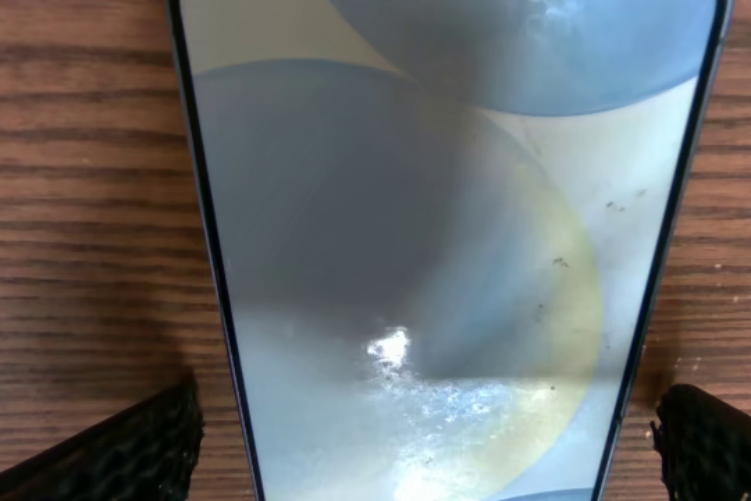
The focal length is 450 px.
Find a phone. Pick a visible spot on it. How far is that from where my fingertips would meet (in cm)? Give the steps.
Where the fingertips would meet: at (411, 411), depth: about 9.5 cm
Phone: at (444, 141), depth: about 7.2 cm
Forward = object depth - fingertip depth = 7.2 - 9.5 = -2.3 cm
Right of the fingertips: about 0.5 cm
Down from the fingertips: about -5.1 cm
Distance = sqrt(forward^2 + right^2 + down^2) = sqrt((-2.3)^2 + 0.5^2 + (-5.1)^2) = 5.6 cm
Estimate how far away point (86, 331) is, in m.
0.088
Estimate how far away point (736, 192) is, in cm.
8.1
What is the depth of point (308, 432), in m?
0.095
